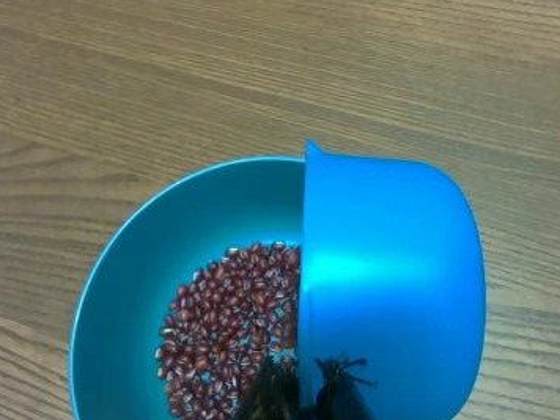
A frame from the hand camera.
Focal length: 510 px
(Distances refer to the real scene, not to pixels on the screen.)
Between the spot at [208, 128] and the spot at [261, 51], how far is it?
Answer:
about 7.8 centimetres
So how far away from us is the spot at [274, 49] in this picture?
Answer:
about 39.9 centimetres
How much distance separates the camera from the spot at [33, 203]?
Answer:
about 36.5 centimetres
Estimate the distance between the camera and the spot at [208, 128].
Answer:
about 37.7 centimetres
Distance of the spot at [444, 95] from the lens?
Answer:
about 37.1 centimetres
Depth estimate for the spot at [79, 129], please.
Answer:
about 38.6 centimetres
Guess how far the spot at [526, 27] is from the lens.
Answer:
about 38.7 centimetres
